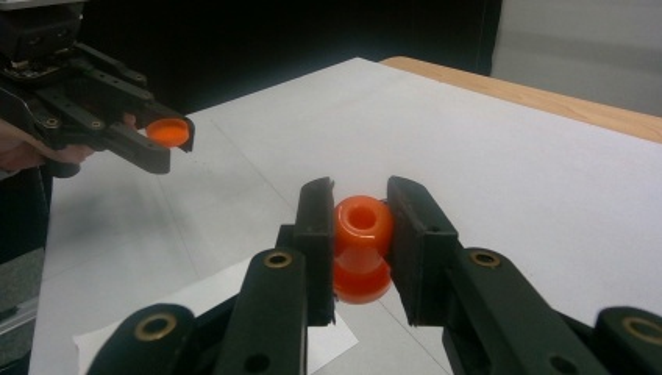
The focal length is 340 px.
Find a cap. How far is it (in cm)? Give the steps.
Location: (167, 130)
Opposite edges: (167, 117), (167, 146)
Apparent size = 146 − 117 = 29 px
Physical size ≈ 2.1 cm
Distance = focal length × physical size ÷ apparent size = 340 × 2.1 ÷ 29 = 24.6 cm
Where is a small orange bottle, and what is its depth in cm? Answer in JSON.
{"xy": [361, 247], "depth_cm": 9.1}
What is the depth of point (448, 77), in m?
0.539
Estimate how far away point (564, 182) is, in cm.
28.1
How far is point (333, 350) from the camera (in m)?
0.193
